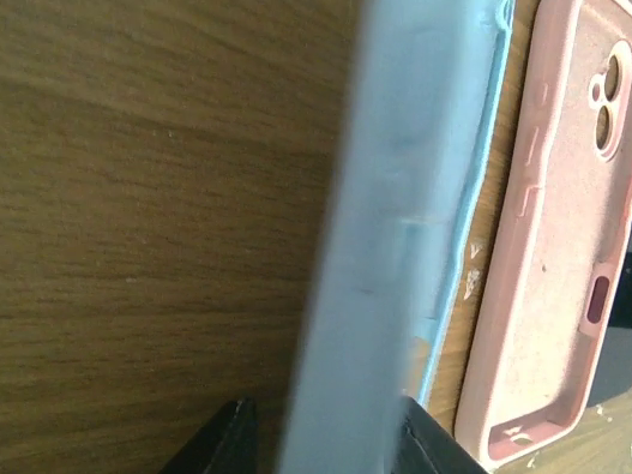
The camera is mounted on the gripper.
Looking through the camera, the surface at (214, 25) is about 8 cm away.
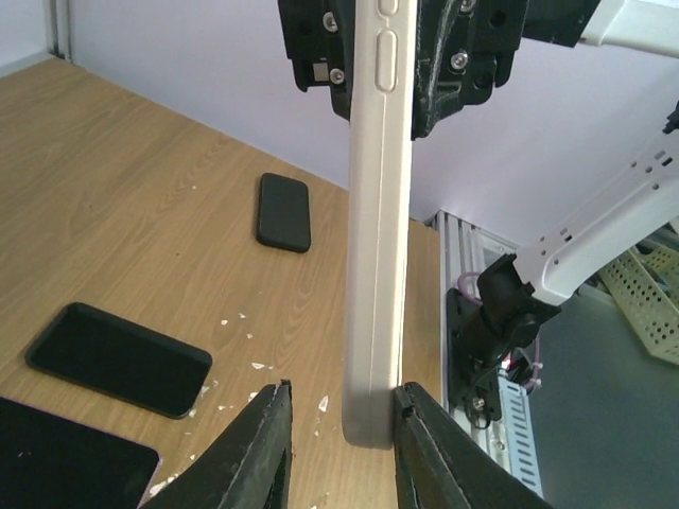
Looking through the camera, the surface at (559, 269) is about 43 cm away.
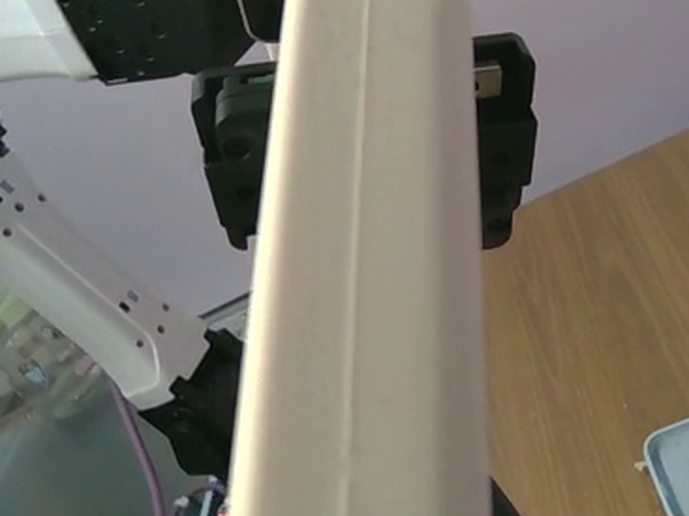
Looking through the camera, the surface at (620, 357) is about 52 cm away.
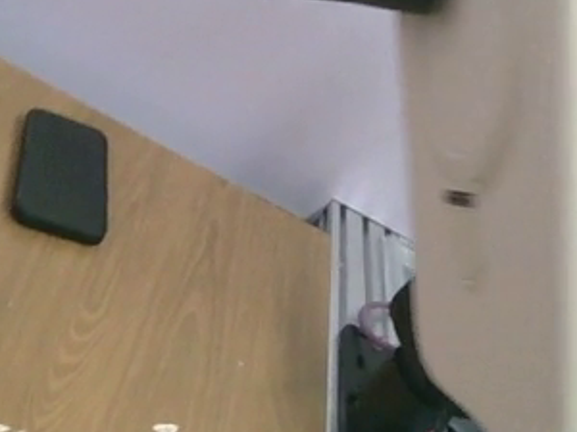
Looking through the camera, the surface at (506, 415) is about 13 cm away.
